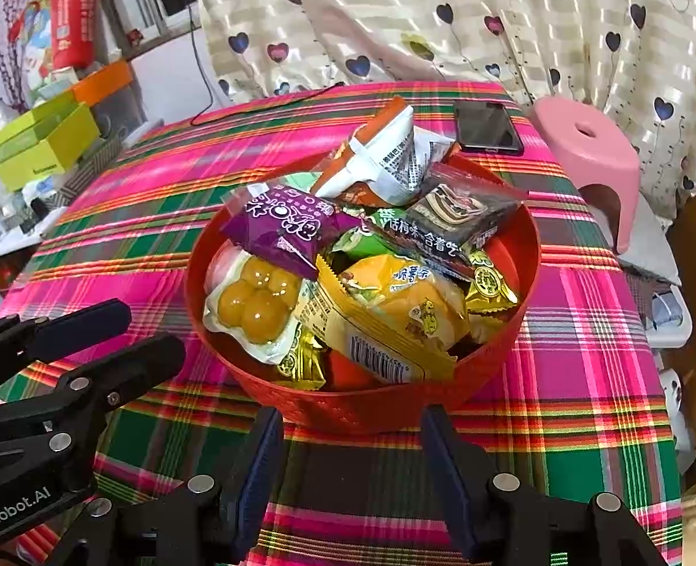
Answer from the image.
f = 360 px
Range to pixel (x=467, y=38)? 571 millimeters.
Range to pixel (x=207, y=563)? 47 millimeters.
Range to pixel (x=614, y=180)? 445 millimeters.
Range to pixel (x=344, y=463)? 167 millimeters.
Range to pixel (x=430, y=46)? 564 millimeters.
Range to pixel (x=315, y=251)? 181 millimeters.
